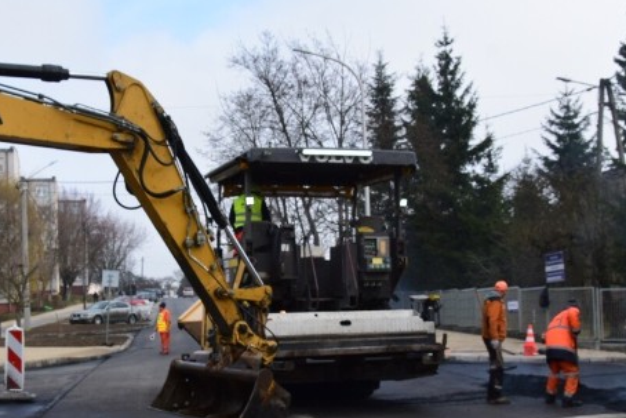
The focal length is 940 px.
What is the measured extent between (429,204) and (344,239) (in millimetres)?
28806

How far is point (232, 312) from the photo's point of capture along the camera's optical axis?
9.93 m

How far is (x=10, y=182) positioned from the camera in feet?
176

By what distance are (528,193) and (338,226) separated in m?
24.7

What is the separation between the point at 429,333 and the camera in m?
11.5

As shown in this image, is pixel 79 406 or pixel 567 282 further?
pixel 567 282

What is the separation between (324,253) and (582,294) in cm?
1411

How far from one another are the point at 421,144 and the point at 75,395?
27.2 meters

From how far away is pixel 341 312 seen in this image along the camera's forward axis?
36.8 ft

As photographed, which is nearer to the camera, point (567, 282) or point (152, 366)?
point (152, 366)

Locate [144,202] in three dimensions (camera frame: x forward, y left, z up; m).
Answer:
(9.64, 1.75, 0.07)

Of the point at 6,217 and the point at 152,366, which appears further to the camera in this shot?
the point at 6,217

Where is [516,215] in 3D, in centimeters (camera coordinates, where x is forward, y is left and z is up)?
(3787, -810, -30)

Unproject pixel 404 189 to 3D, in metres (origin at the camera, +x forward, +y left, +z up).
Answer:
(13.67, -1.32, 0.27)

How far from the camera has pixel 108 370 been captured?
2017 centimetres

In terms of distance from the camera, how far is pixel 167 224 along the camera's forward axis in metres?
9.71

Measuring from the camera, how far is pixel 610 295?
2435 cm

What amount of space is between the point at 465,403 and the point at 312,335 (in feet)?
10.8

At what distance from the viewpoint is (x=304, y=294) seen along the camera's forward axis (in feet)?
39.3

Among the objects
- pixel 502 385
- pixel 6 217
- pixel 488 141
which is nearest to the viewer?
pixel 502 385

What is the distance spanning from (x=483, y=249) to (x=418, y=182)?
12.8ft

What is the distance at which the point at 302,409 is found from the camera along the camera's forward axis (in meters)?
12.3

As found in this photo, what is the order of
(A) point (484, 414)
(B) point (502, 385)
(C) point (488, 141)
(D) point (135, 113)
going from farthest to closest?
1. (C) point (488, 141)
2. (B) point (502, 385)
3. (A) point (484, 414)
4. (D) point (135, 113)
